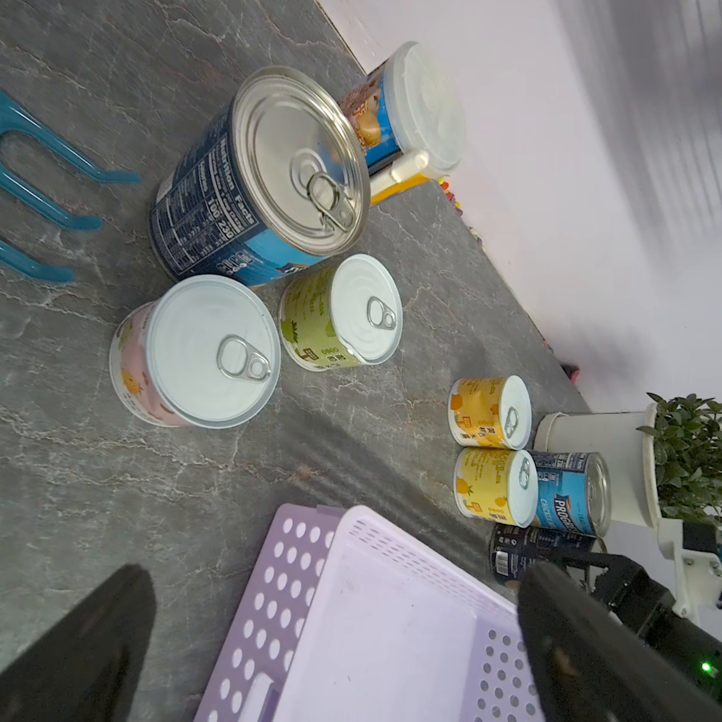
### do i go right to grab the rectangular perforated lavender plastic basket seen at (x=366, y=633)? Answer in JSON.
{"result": true}

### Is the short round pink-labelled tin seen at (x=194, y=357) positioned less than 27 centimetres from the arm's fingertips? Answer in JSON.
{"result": true}

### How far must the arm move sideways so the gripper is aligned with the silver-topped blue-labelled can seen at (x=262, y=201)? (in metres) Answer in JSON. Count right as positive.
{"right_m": -0.03}

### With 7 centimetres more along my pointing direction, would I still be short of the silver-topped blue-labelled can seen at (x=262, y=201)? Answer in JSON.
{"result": true}

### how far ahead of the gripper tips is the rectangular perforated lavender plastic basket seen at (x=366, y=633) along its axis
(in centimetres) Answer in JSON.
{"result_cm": 14}

